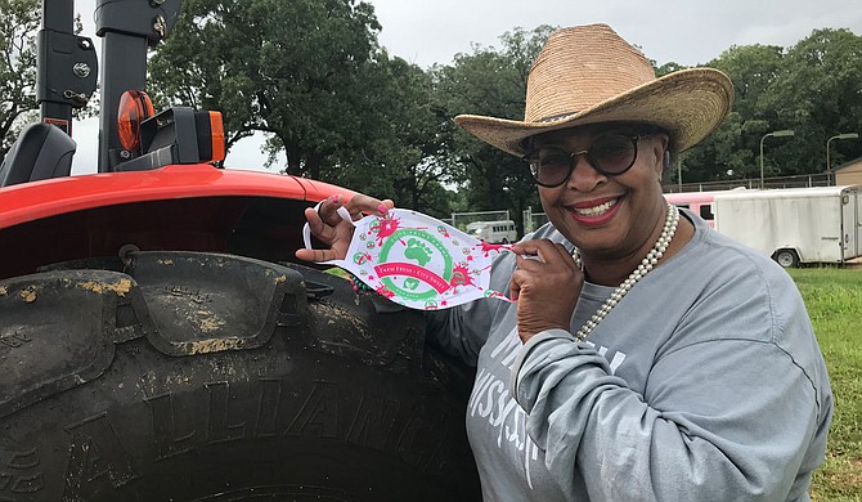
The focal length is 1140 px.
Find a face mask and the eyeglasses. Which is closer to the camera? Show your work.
Face mask: pixel (418, 259), depth ≈ 146.7 cm
Eyeglasses: pixel (596, 155), depth ≈ 132.4 cm
Comparison: 132.4 < 146.7
Closer: eyeglasses
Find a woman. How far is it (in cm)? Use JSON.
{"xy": [625, 306], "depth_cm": 131.1}
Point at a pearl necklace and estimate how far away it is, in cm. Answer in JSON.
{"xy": [634, 274], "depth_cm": 134.1}
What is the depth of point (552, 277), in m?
1.300
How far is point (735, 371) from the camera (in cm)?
114.3
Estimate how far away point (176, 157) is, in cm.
144.5
